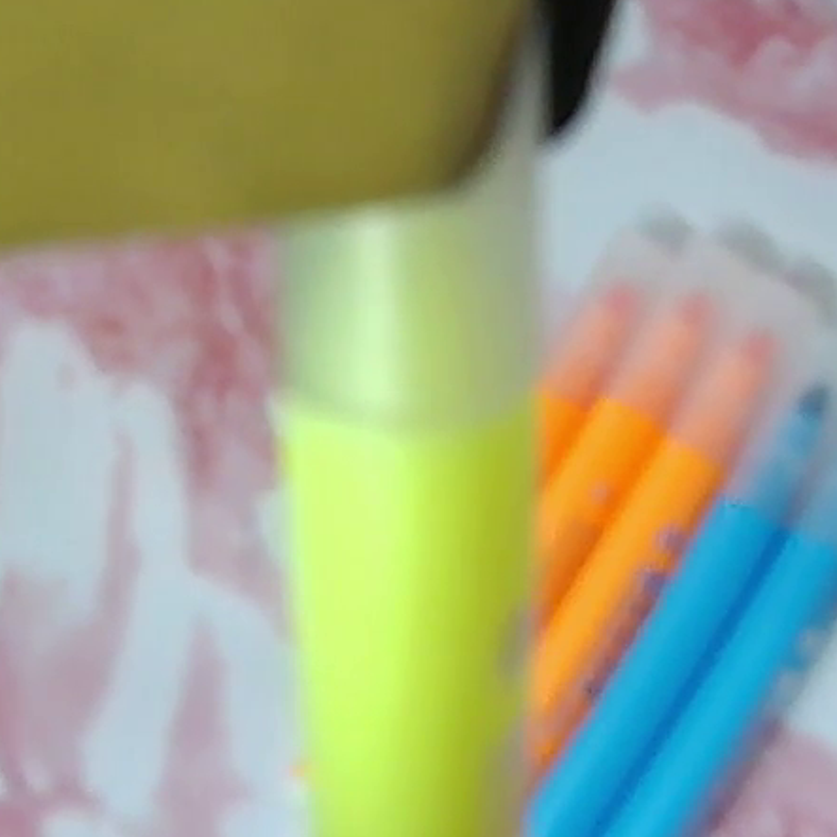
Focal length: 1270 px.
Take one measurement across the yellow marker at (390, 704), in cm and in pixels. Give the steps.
Physical size ≈ 1.3 cm
Opposite edges: (305, 703), (521, 707)
Size in pixels = √((521 − 305)² + (707 − 703)²) = 216 px
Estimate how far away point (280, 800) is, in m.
0.262
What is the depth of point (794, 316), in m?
0.222
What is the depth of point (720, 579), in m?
0.214
